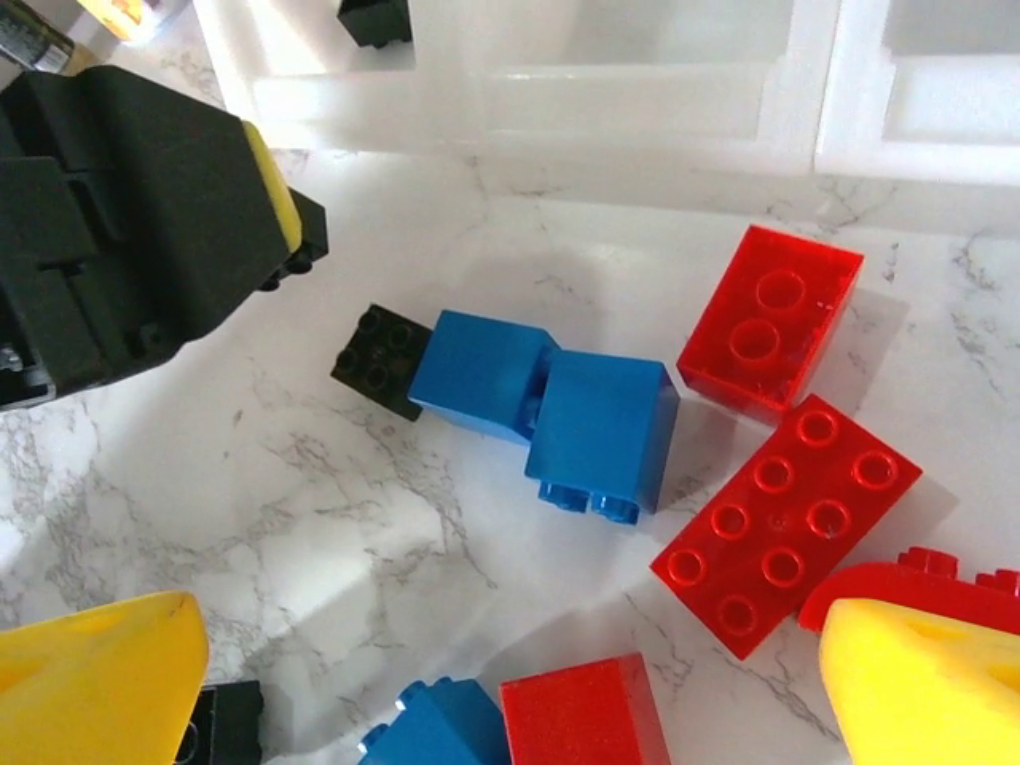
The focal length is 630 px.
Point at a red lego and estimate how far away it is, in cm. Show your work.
Location: (823, 478)
Edge pixels: (695, 615), (866, 432)
Span in the image = √((866 − 695)² + (615 − 432)²) = 250 px
Actual span ≈ 6.2 cm
Depth = focal length × actual span ÷ span in the image = 630 × 6.2 ÷ 250 = 15.6 cm
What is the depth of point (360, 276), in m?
0.267
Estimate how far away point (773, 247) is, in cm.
17.6
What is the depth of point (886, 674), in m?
0.079
